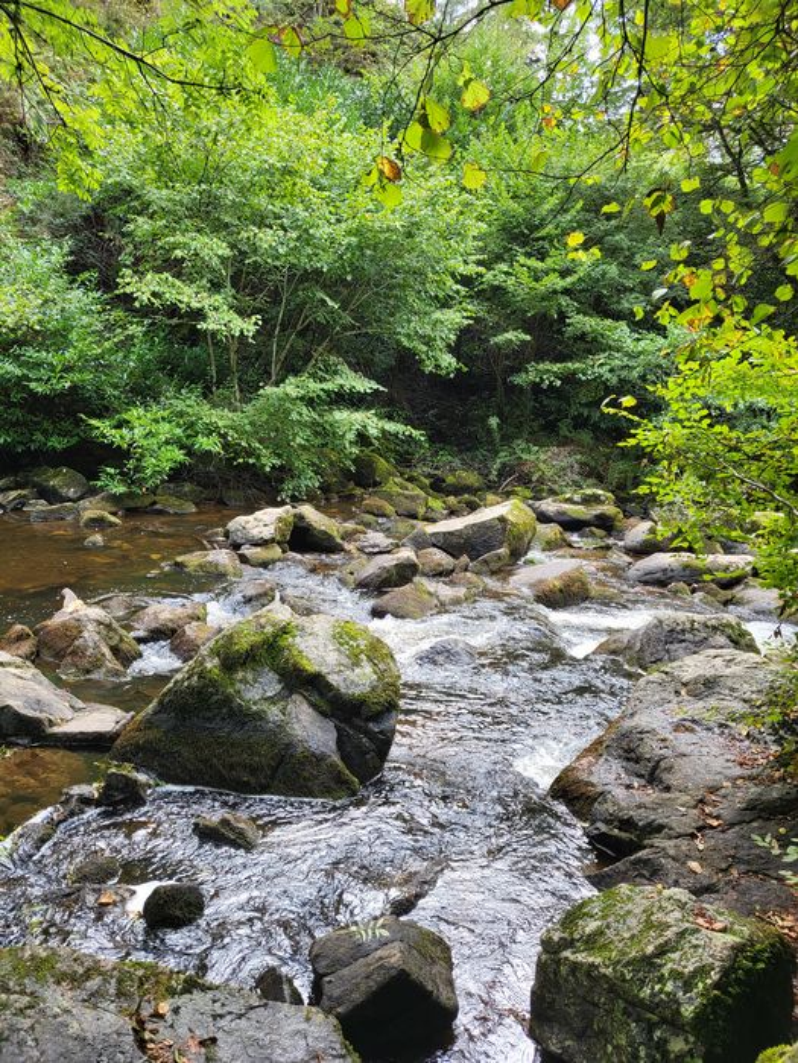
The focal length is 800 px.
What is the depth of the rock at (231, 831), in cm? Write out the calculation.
Edge pixels: (194, 821), (261, 837)
Physical span ≈ 30.0 cm
Span in the image = sqrt((261 - 194)^2 + (837 - 821)^2) = 69 px
Distance = focal length * physical span / span in the image = 800 * 30.0 / 69 = 347.8 cm
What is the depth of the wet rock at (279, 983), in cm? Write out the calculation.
Edge pixels: (263, 970), (302, 1004)
Physical span ≈ 17.5 cm
Span in the image = sqrt((302 - 263)^2 + (1004 - 970)^2) = 52 px
Distance = focal length * physical span / span in the image = 800 * 17.5 / 52 = 269.2 cm
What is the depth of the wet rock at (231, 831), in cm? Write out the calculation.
Edge pixels: (194, 821), (260, 838)
Physical span ≈ 29.8 cm
Span in the image = sqrt((260 - 194)^2 + (838 - 821)^2) = 68 px
Distance = focal length * physical span / span in the image = 800 * 29.8 / 68 = 350.6 cm
